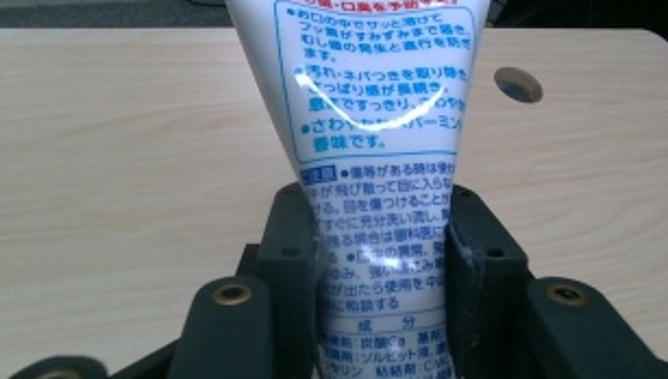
> Okay, how far behind the tube at (x=379, y=147) does the spot at (x=35, y=114) sit, in cm? Round it. Answer in JSON.
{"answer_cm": 23}
> Let me know the depth of the spot at (x=645, y=109). Answer in cm. Round it. Answer in JSON.
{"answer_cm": 47}
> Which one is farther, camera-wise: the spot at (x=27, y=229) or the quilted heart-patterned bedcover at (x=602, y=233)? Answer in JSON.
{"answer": null}
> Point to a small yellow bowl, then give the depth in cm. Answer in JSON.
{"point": null, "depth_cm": null}
